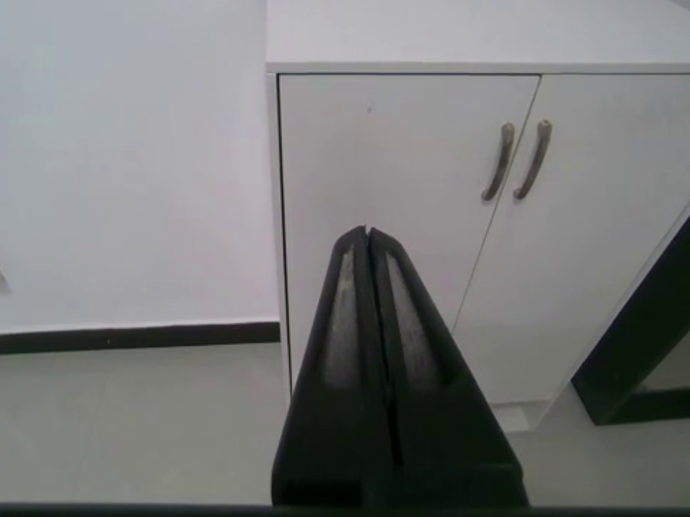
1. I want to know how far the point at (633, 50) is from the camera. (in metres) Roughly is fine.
0.48
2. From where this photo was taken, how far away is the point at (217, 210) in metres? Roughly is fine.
0.87
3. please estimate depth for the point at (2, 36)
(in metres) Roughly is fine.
0.63
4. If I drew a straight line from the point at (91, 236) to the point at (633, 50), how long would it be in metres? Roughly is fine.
0.88
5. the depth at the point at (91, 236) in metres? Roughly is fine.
0.87
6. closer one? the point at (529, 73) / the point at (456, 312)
point at (529, 73)
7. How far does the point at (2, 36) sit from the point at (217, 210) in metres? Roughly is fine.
0.40
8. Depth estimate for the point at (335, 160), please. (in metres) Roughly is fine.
0.48
